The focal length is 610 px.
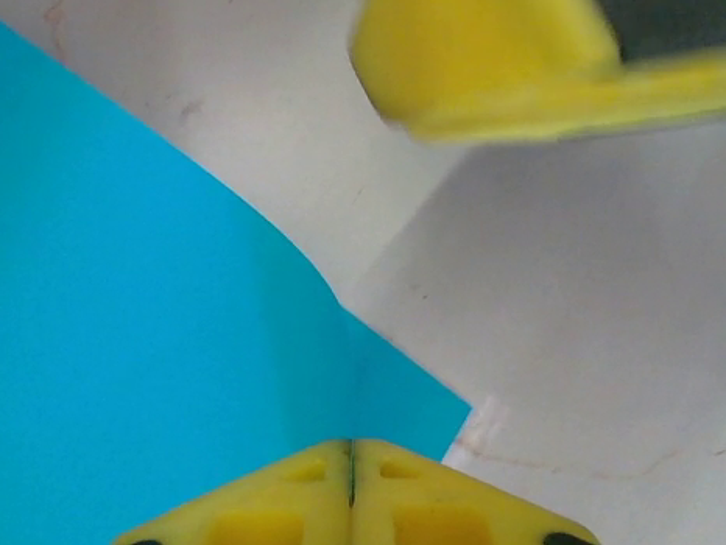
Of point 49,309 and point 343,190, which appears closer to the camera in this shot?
point 49,309

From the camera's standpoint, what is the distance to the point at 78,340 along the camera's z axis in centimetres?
13.2

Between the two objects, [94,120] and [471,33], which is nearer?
[471,33]

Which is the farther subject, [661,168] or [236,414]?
[661,168]

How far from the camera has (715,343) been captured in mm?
193

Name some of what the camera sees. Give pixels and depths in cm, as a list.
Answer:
- blue paper (47,340): 13.0 cm

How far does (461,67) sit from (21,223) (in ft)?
0.353

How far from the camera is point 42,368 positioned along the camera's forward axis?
0.423 feet

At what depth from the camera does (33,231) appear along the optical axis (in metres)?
0.133

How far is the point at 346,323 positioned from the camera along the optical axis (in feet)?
0.512

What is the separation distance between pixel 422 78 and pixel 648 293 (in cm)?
13.9

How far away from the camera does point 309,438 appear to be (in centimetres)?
14.4

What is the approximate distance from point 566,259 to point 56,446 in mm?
140

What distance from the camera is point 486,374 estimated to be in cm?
16.7

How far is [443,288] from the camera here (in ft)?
0.547

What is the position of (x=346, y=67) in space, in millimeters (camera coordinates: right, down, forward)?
(-5, -57, 168)

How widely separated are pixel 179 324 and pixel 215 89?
0.201 ft

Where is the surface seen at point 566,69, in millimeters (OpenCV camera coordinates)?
(21, -21, 61)
